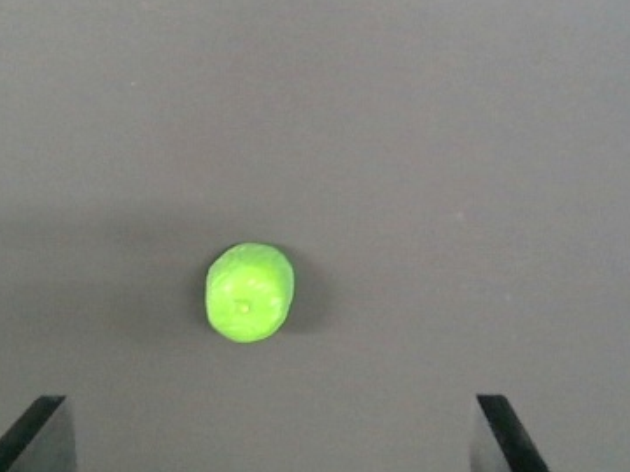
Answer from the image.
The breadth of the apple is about 7.3 centimeters.
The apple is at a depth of 52.7 centimeters.
